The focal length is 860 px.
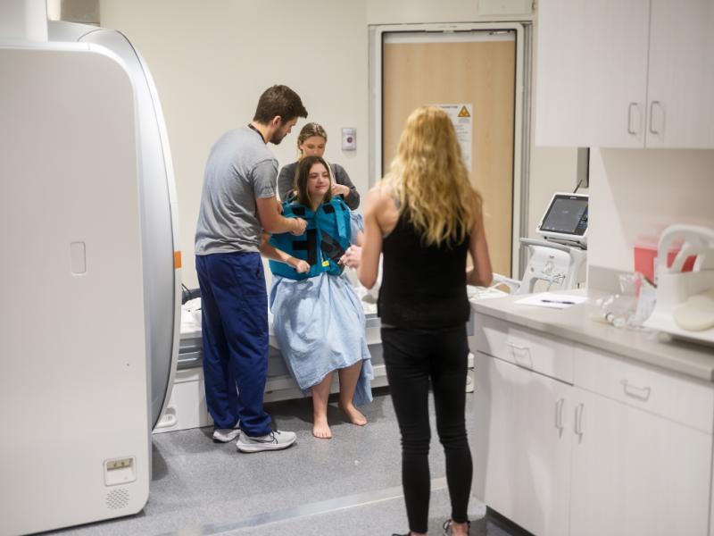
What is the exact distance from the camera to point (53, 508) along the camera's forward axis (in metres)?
3.01

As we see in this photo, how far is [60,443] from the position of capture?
2988 millimetres

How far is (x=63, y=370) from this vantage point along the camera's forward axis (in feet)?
9.71

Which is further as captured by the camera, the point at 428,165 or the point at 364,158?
the point at 364,158

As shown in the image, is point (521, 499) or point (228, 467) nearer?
point (521, 499)

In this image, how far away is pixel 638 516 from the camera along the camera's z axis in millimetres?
2371

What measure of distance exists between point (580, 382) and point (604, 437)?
0.56ft

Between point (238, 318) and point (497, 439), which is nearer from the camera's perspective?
point (497, 439)

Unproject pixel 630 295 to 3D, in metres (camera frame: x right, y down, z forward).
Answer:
(0.90, 0.09, 2.81)

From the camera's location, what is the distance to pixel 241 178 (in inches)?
142

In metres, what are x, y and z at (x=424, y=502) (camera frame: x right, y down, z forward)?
(0.21, 0.73, 2.67)

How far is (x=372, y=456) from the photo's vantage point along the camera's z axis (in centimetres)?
370

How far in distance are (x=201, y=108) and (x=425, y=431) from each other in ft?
11.2

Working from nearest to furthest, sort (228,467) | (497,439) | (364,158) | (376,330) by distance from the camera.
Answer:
(497,439), (228,467), (376,330), (364,158)

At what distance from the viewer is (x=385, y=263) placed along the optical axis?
258 cm

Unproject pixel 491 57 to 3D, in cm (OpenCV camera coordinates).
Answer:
(93, -146, 596)

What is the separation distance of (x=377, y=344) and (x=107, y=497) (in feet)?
5.67

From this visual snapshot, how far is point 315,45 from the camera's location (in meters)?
5.61

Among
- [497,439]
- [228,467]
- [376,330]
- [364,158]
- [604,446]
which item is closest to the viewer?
[604,446]

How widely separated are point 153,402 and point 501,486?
1.40 m

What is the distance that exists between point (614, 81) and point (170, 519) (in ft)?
7.10

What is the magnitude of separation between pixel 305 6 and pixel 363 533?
3673 millimetres

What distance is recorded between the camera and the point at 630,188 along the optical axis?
3018 millimetres
